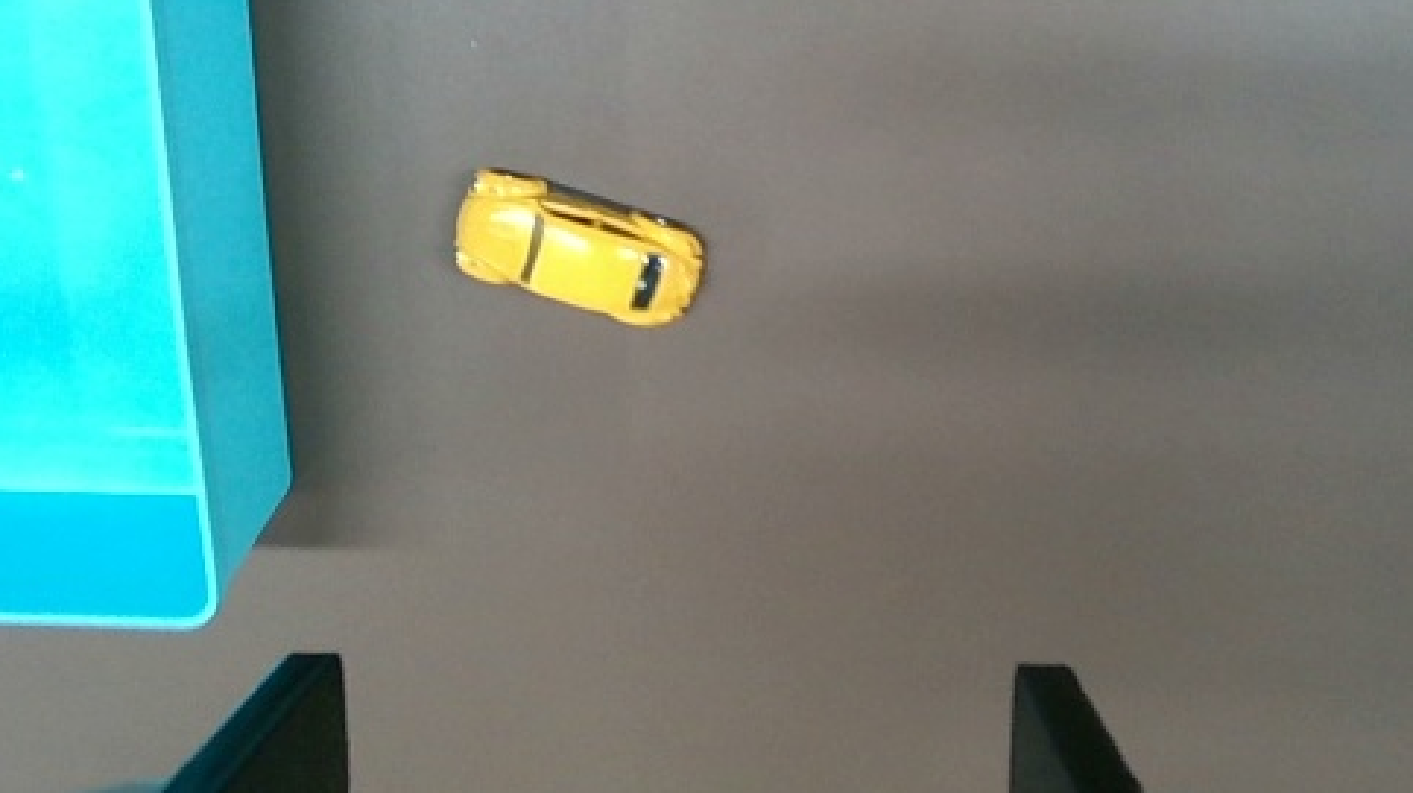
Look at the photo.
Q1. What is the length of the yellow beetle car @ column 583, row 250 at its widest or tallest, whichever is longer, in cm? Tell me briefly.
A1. Estimated 10.4 cm.

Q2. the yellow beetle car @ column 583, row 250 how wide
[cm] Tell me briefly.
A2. Maybe 4.6 cm.

